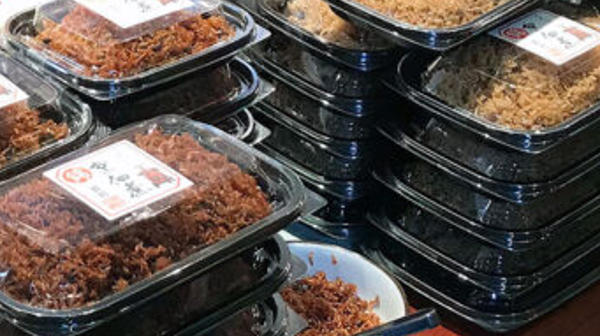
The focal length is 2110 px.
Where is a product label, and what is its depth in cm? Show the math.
Position in the image: (118, 180)
Opposite edges: (44, 175), (192, 183)
Size in pixels = √((192 - 44)² + (183 - 175)²) = 148 px
True size ≈ 7.6 cm
Distance = focal length · true size / size in pixels = 2110 · 7.6 / 148 = 108.4 cm
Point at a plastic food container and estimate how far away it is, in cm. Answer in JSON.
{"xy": [115, 224], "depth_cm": 104.6}
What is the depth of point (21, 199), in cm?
107.2
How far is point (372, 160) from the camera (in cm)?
133.3
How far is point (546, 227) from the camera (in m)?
1.26
